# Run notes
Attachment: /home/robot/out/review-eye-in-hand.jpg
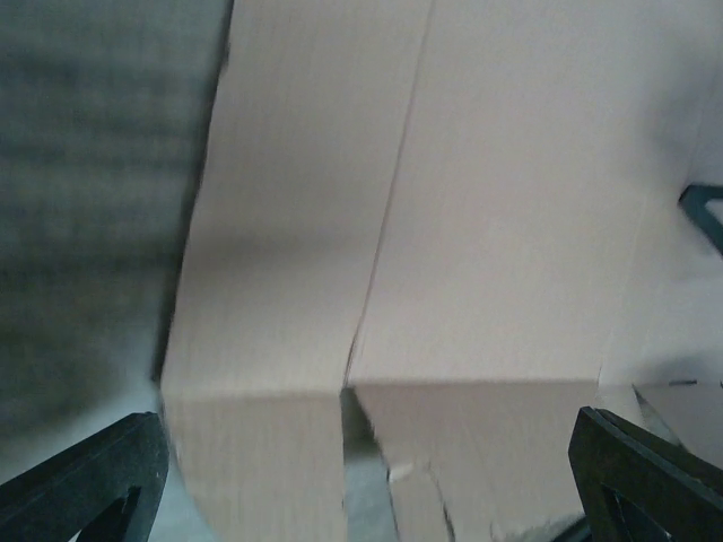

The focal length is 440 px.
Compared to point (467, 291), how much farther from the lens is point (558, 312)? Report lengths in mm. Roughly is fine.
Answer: 45 mm
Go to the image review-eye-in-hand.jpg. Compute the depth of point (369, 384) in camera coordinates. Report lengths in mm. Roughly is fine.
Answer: 156 mm
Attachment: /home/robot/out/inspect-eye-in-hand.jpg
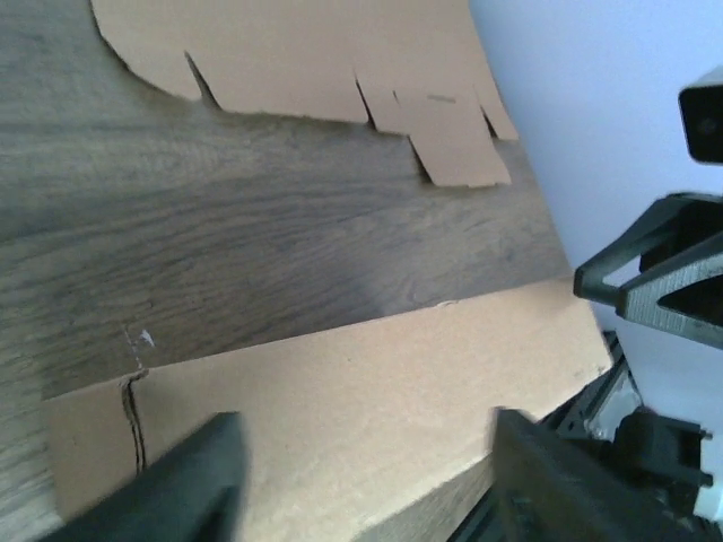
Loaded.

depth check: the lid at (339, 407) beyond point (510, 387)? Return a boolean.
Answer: False
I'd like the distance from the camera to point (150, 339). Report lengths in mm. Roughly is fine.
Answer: 277 mm
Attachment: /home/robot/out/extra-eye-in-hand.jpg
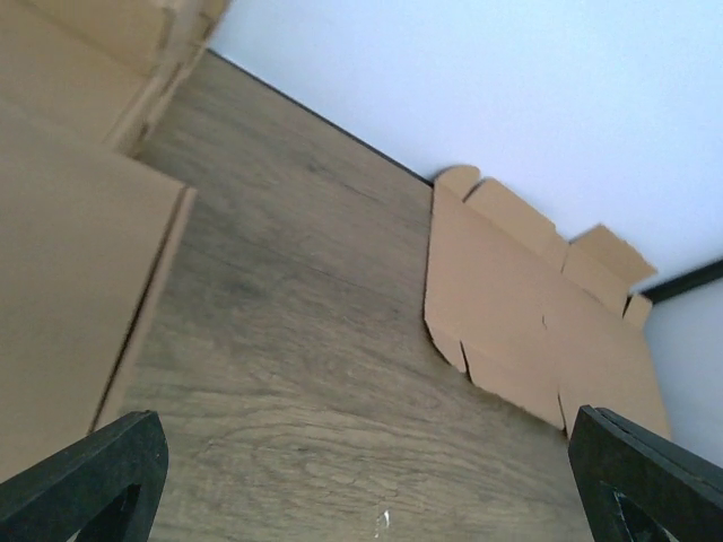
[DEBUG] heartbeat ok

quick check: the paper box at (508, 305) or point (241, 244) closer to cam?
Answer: Point (241, 244)
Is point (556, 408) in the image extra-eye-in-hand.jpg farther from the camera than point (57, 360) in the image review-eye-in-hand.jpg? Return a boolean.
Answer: True
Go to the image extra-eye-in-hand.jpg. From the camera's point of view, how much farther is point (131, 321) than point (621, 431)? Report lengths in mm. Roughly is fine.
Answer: 123 mm
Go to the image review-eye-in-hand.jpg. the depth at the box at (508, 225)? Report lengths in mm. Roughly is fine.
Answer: 186 mm
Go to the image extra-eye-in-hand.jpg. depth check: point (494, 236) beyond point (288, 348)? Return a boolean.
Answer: True
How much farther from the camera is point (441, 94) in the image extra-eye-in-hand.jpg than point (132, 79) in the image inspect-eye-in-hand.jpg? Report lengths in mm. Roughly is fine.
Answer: 262 mm
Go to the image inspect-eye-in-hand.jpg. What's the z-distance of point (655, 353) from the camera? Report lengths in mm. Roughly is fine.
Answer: 702 mm
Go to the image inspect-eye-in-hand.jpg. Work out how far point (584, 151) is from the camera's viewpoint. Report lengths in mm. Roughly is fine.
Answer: 679 mm
